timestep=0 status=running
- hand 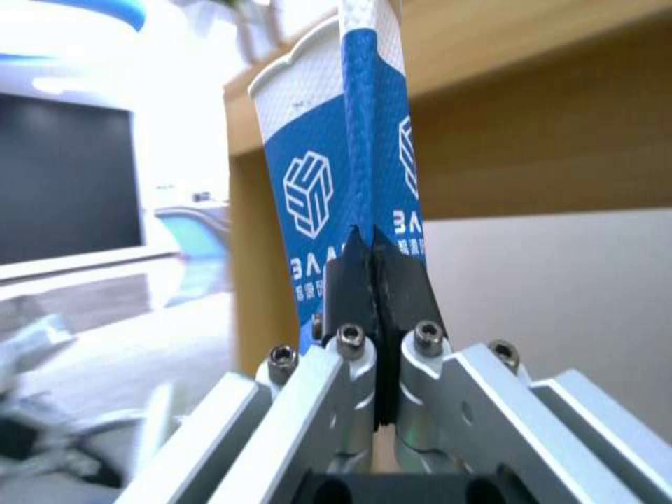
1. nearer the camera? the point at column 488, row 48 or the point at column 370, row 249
The point at column 370, row 249 is the nearer one.
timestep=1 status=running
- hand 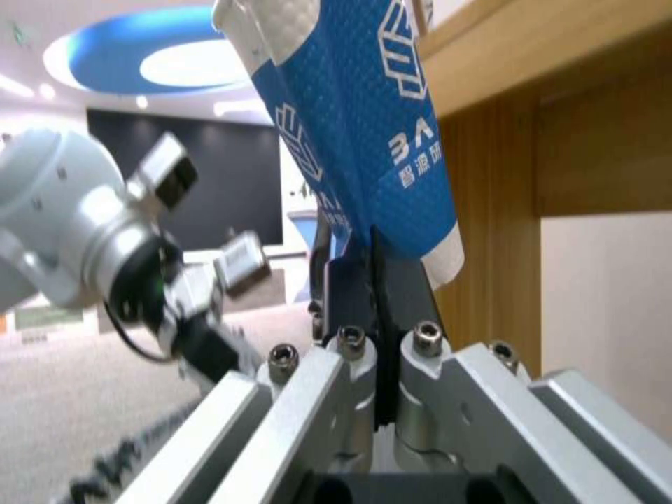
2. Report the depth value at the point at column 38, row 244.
That's 263 mm.
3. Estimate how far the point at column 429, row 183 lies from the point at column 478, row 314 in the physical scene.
Roughly 644 mm.
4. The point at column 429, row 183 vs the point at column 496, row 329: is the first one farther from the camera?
No
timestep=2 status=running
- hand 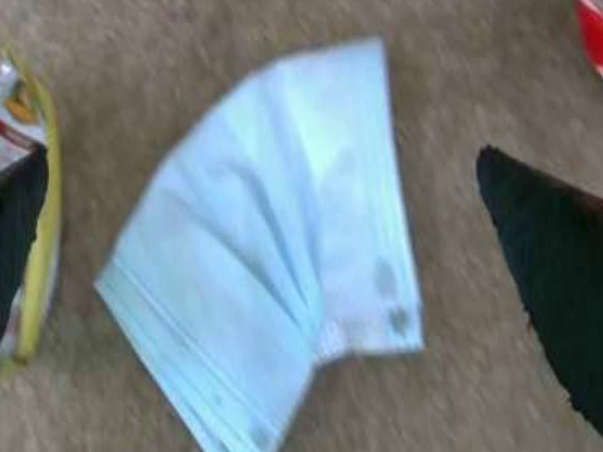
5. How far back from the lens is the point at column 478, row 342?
About 202 mm from the camera.
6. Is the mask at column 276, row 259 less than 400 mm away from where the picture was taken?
Yes
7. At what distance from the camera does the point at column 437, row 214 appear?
The point at column 437, row 214 sits about 209 mm away.
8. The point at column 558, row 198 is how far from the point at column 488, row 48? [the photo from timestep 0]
Just about 337 mm.
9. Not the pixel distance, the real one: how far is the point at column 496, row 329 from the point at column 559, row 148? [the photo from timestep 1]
~301 mm
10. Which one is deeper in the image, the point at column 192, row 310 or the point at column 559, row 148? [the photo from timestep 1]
The point at column 559, row 148, I'd say.
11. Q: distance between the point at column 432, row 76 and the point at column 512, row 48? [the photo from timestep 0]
Around 68 mm, point to point.
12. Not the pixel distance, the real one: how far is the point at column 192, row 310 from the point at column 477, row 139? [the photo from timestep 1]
Somewhere around 573 mm.
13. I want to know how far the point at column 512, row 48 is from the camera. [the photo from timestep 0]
It's roughly 273 mm from the lens.
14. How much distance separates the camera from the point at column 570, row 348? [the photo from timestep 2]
It's roughly 104 mm from the lens.
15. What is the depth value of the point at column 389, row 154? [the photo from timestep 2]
It's roughly 205 mm from the lens.
